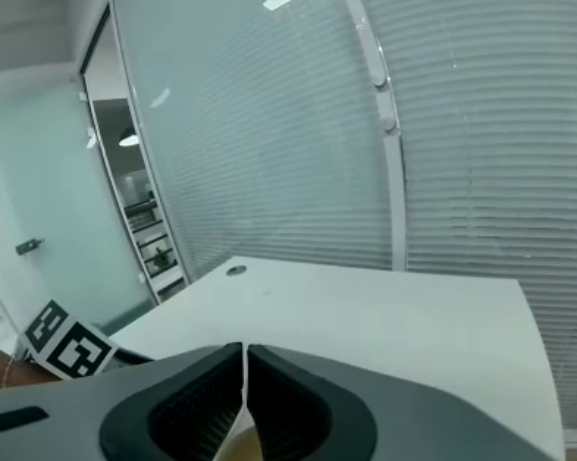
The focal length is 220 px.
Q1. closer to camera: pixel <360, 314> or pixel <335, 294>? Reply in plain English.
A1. Weighing pixel <360, 314> against pixel <335, 294> for camera distance, the nearer is pixel <360, 314>.

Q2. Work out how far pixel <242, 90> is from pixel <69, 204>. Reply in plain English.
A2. Pixel <242, 90> and pixel <69, 204> are 65.7 inches apart.

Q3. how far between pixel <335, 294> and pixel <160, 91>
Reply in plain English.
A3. Straight-line distance, pixel <335, 294> to pixel <160, 91>: 40.7 inches.

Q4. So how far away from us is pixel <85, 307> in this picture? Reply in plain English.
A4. The image puts pixel <85, 307> at a depth of 50.5 inches.

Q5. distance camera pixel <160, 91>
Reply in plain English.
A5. Pixel <160, 91> has a depth from the camera of 30.3 inches.

